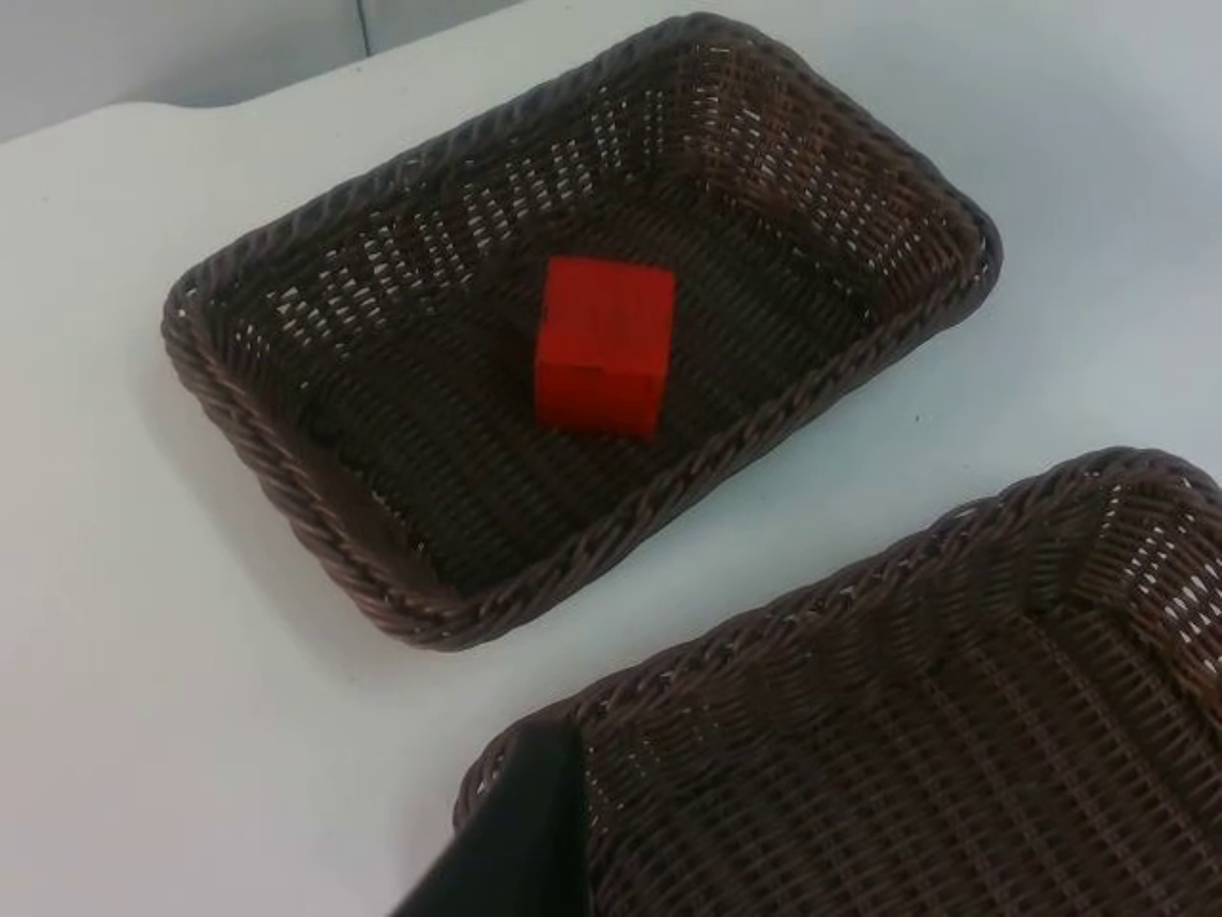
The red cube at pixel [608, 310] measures 4.8 cm across.
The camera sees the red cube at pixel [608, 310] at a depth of 44.1 cm.
